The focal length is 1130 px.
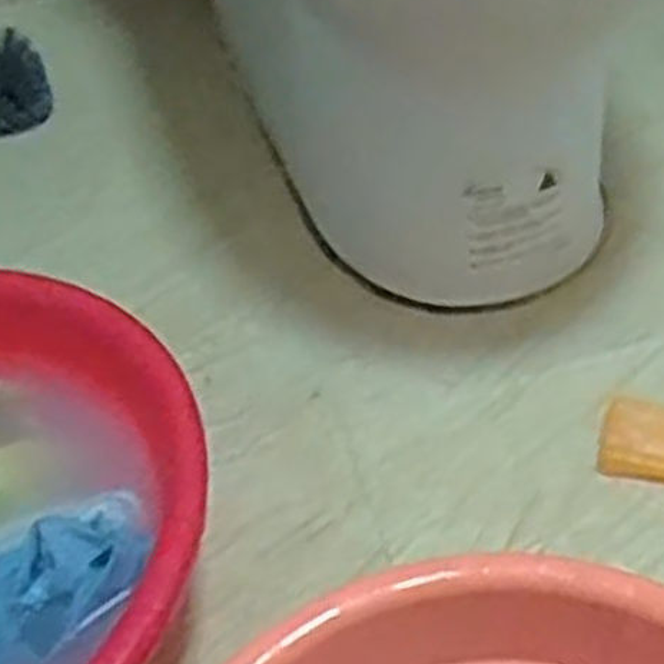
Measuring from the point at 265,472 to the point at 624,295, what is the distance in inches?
12.05

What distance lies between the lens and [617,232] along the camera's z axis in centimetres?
90.6

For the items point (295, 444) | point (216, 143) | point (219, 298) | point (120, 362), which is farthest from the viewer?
point (216, 143)

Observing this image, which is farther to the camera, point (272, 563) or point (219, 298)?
point (219, 298)

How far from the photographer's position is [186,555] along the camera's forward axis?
0.602m

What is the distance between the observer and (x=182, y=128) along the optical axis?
3.425ft

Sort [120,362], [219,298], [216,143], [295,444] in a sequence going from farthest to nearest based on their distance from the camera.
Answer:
[216,143], [219,298], [295,444], [120,362]

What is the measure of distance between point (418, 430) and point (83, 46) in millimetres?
578

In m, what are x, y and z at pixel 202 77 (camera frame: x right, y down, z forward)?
(-0.126, -0.247, 1.082)

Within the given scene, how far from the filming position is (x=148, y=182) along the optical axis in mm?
1000

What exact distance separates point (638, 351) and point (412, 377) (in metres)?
0.165

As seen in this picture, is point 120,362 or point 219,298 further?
point 219,298

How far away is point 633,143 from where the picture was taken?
1.011m

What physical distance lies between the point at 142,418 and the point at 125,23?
594mm

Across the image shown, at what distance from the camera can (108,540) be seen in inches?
25.05

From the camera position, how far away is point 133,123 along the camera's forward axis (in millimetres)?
1051

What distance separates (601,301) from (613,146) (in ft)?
0.653

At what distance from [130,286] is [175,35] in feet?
1.098

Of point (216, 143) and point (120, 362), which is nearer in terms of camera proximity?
point (120, 362)

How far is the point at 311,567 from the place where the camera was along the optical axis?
72.7 cm

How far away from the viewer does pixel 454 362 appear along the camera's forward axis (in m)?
0.821

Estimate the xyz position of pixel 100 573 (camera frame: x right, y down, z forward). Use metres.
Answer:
(-0.120, 0.124, 0.621)

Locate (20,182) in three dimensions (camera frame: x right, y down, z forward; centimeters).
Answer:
(-27.7, -13.4, 101.0)
